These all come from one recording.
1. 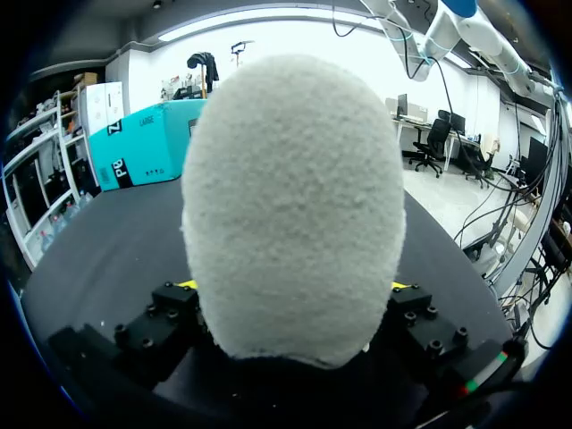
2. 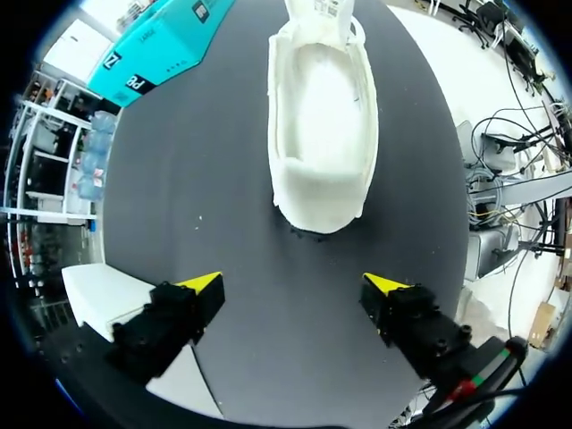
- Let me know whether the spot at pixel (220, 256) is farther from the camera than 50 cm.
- No.
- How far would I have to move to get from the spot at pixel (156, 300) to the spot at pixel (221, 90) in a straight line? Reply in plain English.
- A straight line from the spot at pixel (156, 300) to the spot at pixel (221, 90) would be 28.5 cm long.
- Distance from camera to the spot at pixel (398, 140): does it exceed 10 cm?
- Yes.
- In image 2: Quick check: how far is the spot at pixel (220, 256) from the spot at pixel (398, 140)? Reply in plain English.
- The spot at pixel (220, 256) and the spot at pixel (398, 140) sit about 25.5 cm from each other.
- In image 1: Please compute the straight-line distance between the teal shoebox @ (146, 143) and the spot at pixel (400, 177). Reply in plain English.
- Taking depth into account, the teal shoebox @ (146, 143) and the spot at pixel (400, 177) are 40.0 cm apart.
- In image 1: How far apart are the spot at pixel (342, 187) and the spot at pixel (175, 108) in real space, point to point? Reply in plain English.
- The actual distance between the spot at pixel (342, 187) and the spot at pixel (175, 108) is close to 39.4 cm.
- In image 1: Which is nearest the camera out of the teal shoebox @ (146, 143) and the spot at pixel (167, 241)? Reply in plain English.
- Depth-wise, of the teal shoebox @ (146, 143) and the spot at pixel (167, 241), the nearer is the spot at pixel (167, 241).
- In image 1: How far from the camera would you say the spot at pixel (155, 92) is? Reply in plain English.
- The camera's distance to the spot at pixel (155, 92) comes out to 236.4 cm.
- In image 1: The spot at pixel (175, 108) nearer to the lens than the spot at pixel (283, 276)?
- No.
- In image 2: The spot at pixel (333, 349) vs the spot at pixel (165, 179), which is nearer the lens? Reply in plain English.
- For the spot at pixel (333, 349) versus the spot at pixel (165, 179), closer to the camera is the spot at pixel (333, 349).
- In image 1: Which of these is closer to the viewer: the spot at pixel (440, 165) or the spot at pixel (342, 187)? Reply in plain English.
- The nearer to the camera, of the spot at pixel (440, 165) and the spot at pixel (342, 187), is the spot at pixel (342, 187).
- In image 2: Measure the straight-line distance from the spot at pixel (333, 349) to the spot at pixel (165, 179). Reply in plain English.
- Measured point to point, the spot at pixel (333, 349) and the spot at pixel (165, 179) are 33.5 cm apart.
